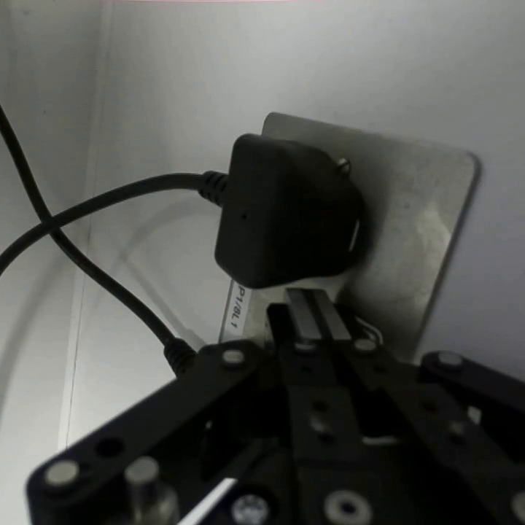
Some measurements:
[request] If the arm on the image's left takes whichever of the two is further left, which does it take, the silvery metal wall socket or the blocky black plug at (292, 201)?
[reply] the blocky black plug
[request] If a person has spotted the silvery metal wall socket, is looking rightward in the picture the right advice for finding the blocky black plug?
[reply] no
